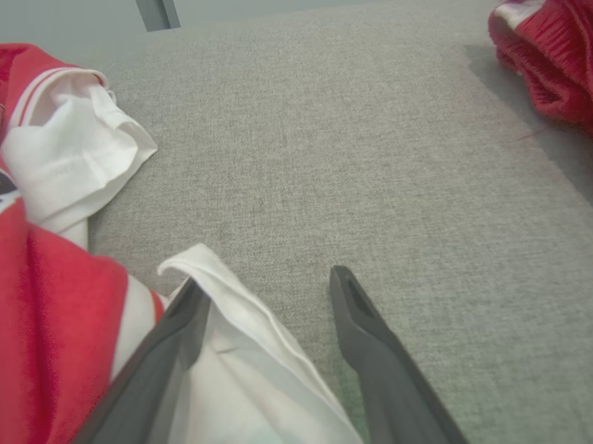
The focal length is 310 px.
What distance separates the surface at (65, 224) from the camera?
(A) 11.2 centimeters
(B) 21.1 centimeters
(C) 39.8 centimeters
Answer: A
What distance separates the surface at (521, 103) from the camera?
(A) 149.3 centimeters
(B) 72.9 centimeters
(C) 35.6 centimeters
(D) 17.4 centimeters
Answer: D
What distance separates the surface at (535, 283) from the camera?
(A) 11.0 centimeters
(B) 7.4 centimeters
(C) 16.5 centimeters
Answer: A
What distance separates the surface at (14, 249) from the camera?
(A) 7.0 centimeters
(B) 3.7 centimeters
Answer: A
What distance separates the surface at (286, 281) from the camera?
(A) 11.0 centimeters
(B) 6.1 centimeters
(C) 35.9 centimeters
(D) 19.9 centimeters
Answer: A
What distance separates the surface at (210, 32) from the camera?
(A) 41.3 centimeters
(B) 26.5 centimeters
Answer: B
